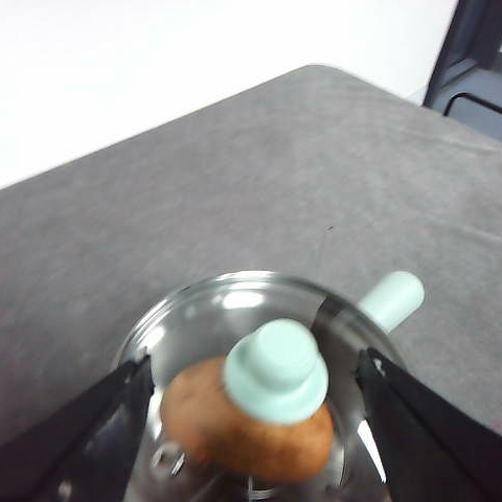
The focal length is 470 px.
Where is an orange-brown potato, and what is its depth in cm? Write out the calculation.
Pixel: (214, 433)
Endpoints: (166, 388), (325, 462)
Size in pixels = sqrt((325 - 166)**2 + (462 - 388)**2) = 175 px
Actual size ~ 9.2 cm
Depth = focal length * actual size / size in pixels = 470 * 9.2 / 175 = 24.7 cm
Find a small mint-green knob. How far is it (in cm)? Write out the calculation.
Pixel: (275, 371)
Endpoints: (250, 333), (305, 418)
Size in pixels = sqrt((305 - 250)**2 + (418 - 333)**2) = 101 px
Actual size ~ 4.5 cm
Depth = focal length * actual size / size in pixels = 470 * 4.5 / 101 = 20.9 cm
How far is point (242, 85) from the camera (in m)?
0.748
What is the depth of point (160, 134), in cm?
64.2
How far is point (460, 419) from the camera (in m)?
0.085
